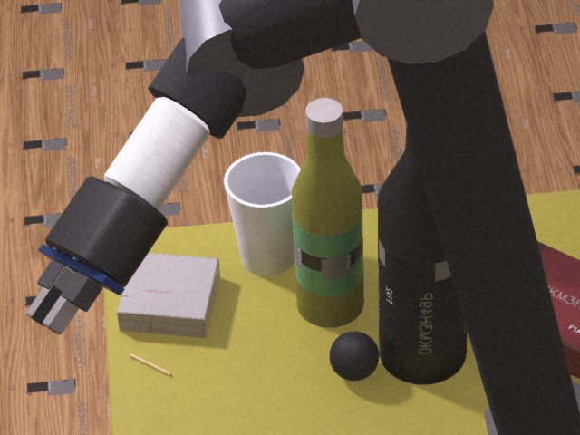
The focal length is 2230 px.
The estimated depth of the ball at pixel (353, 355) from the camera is one hundred eighty-nine centimetres.
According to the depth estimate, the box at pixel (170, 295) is one hundred ninety-six centimetres from the camera.
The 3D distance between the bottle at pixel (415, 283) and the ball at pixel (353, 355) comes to ten centimetres.
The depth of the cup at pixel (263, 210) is one hundred ninety-three centimetres.
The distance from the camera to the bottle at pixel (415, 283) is one hundred eighty-two centimetres.
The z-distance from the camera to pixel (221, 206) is three hundred ten centimetres.
